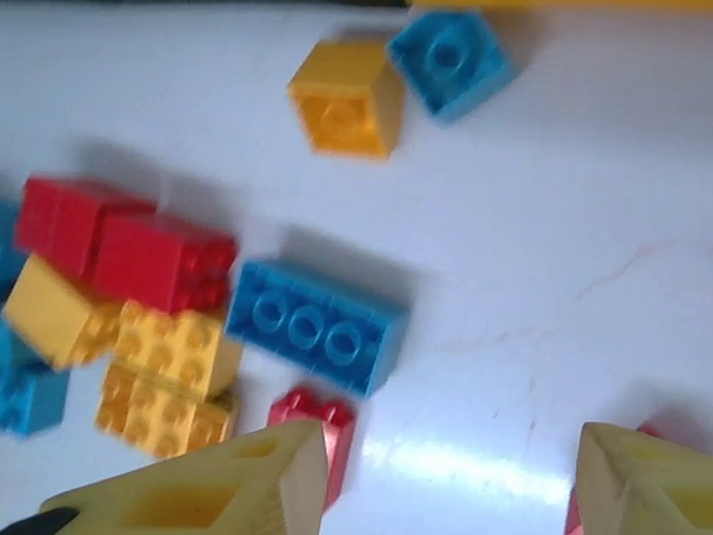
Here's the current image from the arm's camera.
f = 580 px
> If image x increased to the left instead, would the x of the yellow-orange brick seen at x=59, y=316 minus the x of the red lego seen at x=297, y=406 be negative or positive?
positive
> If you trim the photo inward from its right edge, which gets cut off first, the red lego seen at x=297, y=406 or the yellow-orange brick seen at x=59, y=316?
the red lego
